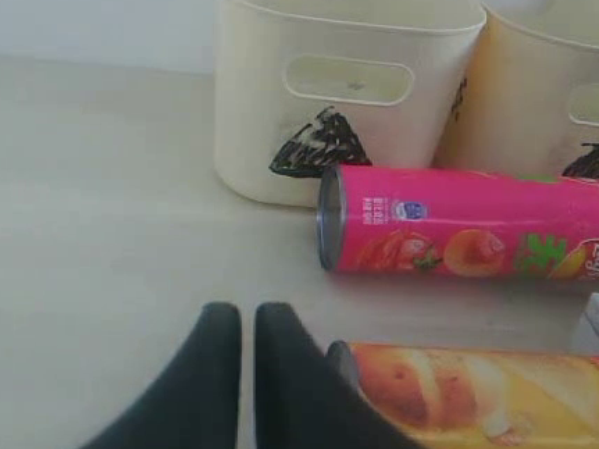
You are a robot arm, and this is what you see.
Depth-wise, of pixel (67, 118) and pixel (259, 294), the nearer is pixel (259, 294).
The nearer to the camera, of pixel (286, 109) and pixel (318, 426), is pixel (318, 426).
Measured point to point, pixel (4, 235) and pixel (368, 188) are 9in apart.
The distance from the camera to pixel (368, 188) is 16in.
